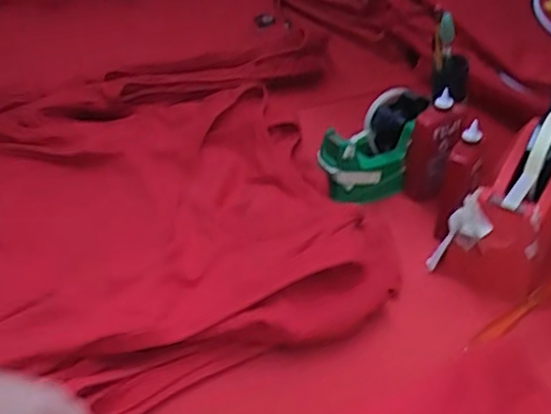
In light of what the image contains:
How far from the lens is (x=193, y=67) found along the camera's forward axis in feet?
2.85

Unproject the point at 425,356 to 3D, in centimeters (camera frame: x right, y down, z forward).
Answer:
(12.0, 11.9, 50.7)

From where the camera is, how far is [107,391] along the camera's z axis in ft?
1.51

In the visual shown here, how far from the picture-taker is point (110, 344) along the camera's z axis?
46.9 cm

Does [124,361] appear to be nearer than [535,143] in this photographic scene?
Yes

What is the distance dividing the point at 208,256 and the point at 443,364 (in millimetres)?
219

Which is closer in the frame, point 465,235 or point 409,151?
point 465,235

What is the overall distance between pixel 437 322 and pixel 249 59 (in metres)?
0.49

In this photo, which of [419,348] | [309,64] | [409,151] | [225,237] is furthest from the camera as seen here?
[309,64]

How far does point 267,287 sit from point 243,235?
0.10 meters

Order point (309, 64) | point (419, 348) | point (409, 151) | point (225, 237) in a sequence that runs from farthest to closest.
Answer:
point (309, 64) → point (409, 151) → point (225, 237) → point (419, 348)

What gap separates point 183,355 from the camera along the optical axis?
0.50 m

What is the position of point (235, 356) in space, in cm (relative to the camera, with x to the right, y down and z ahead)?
(-3.3, 12.0, 50.9)

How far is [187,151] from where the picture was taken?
713mm

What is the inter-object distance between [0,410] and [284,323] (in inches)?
9.19

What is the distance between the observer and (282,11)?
110.6 centimetres

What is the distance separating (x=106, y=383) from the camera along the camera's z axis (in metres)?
0.47

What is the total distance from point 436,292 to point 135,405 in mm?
281

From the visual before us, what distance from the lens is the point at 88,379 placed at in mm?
463

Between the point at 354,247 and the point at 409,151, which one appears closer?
the point at 354,247

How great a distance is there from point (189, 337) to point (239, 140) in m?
0.29

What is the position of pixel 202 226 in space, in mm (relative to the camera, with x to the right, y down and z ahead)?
(-69, 19, 601)

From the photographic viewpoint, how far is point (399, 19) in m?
0.90
